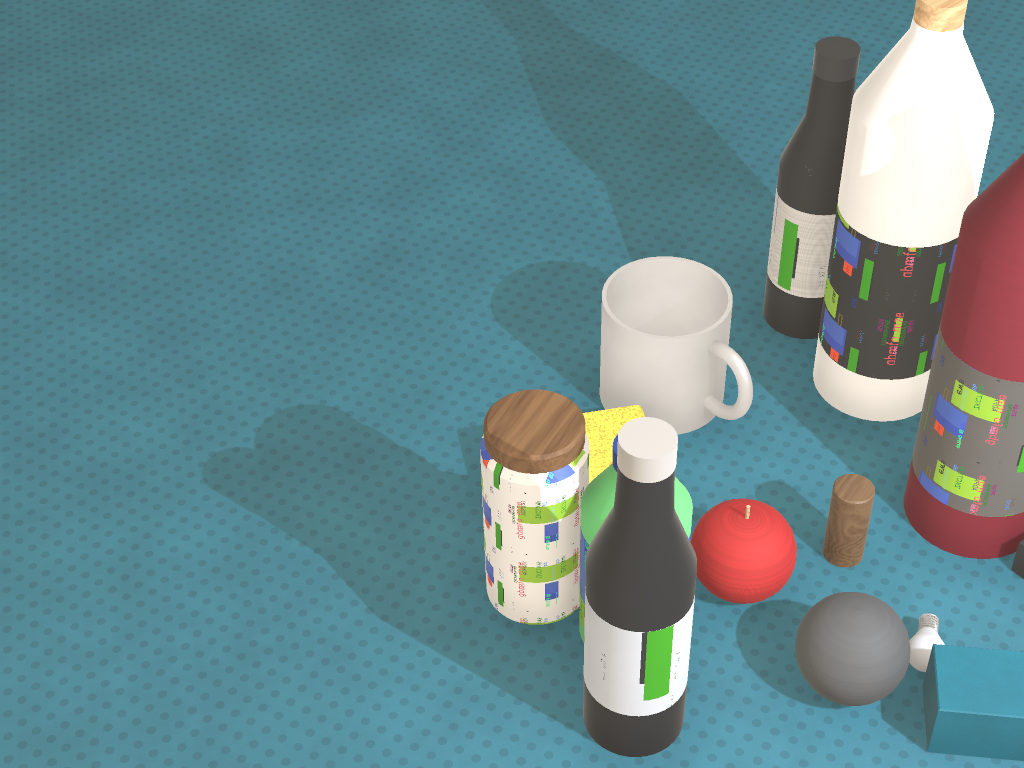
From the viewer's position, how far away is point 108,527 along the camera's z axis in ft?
3.549

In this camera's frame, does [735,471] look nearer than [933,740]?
No

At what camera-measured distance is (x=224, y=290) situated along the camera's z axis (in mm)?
1266

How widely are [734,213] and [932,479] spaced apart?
37.1 centimetres

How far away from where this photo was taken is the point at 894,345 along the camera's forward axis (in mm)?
1095

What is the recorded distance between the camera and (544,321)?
1.231 metres

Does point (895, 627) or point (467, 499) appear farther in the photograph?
point (467, 499)

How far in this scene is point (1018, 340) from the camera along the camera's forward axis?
92.3cm

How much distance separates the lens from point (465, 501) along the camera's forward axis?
43.04 inches

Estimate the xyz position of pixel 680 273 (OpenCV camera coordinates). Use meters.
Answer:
(0.120, -0.079, 1.146)

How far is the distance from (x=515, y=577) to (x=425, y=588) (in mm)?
83

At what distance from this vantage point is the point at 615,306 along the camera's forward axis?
114.7cm

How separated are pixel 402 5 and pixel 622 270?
57.5 centimetres

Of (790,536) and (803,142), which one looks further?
(803,142)

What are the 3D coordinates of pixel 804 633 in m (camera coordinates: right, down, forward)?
(0.171, 0.146, 0.944)

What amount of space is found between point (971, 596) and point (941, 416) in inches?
4.78

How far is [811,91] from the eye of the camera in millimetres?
1095

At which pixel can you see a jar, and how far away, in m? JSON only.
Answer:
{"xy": [533, 504], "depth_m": 0.932}

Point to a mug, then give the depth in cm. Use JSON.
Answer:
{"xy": [670, 364], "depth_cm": 109.1}
